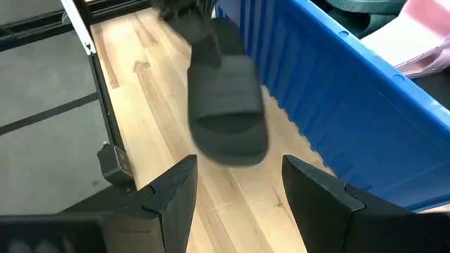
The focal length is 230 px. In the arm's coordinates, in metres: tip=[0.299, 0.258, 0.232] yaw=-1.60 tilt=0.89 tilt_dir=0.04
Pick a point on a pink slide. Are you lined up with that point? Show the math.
Pink slide: pixel (410, 42)
Where the gripper would land if lowered vertically: (246, 227)
Offset right in the picture ≈ 0.285 m
Offset up in the picture ≈ 0.276 m
Picture right, in the arm's axes = (cos(yaw), sin(yaw)) = (cos(-1.60), sin(-1.60)) = (-0.029, -1.000)
Picture up, in the arm's axes = (-sin(yaw), cos(yaw)) = (1.000, -0.029)
Move = offset right × picture right + offset up × picture up = 0.285 × (-0.029, -1.000) + 0.276 × (1.000, -0.029) = (0.268, -0.293) m
Goal = tip + move = (0.299, 0.258) + (0.268, -0.293) = (0.567, -0.035) m
Length of the move = √(0.268² + (-0.293)²) = 0.397 m
Lined up (within 0.02 m)? 0.397 ≥ 0.02, so no
